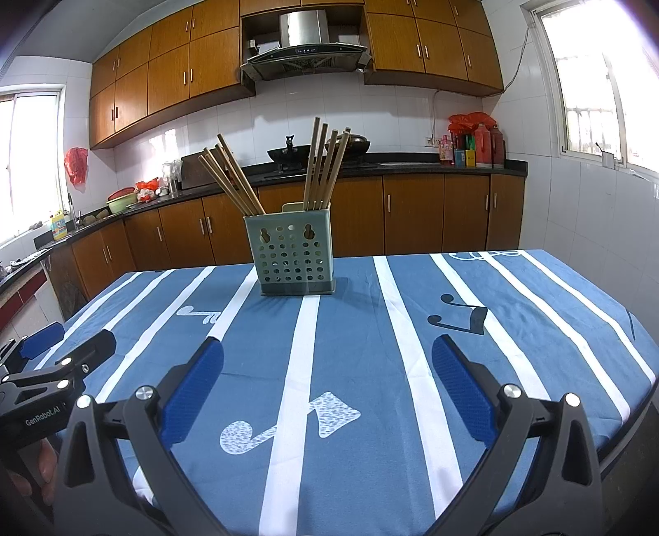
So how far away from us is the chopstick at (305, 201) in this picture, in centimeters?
35.3
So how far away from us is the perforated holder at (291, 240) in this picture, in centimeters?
38.5
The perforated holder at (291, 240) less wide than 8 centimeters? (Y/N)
N
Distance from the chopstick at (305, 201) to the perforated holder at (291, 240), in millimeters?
66
